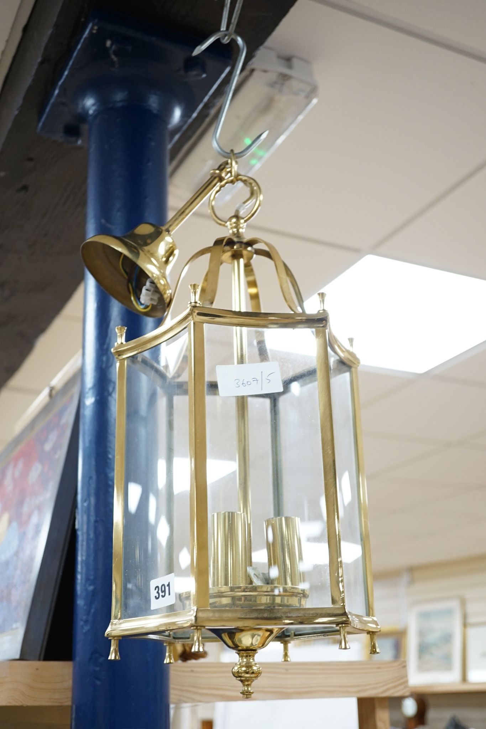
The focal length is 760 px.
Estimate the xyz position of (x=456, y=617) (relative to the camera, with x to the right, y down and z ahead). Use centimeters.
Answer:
(196, 232, 698)

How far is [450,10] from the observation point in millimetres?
1390

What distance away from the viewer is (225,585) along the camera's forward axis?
0.60m

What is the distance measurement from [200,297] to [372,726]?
880 mm

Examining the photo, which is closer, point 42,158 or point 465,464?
point 42,158

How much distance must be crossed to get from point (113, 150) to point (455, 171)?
93 centimetres

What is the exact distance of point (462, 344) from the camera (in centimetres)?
273

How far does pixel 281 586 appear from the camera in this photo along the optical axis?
23.9 inches

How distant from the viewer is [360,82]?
1.57 metres

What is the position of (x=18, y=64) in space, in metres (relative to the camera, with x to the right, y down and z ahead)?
(-0.44, -0.59, 1.50)

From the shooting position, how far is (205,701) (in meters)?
1.12

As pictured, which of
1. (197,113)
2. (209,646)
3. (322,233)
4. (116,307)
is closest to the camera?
(116,307)

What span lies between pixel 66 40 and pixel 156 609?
102 centimetres

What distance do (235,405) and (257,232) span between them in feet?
4.83

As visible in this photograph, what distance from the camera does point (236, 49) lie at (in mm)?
1354

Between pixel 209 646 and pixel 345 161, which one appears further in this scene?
pixel 209 646

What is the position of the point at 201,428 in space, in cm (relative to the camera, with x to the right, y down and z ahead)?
(-4, 6, 66)

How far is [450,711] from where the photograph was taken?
6914 mm

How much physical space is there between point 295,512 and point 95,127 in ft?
3.01

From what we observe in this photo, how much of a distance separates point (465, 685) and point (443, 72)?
20.3 ft

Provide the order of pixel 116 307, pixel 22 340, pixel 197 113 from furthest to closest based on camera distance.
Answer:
pixel 22 340 → pixel 197 113 → pixel 116 307

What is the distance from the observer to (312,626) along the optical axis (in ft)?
2.20

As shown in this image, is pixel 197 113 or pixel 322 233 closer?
pixel 197 113
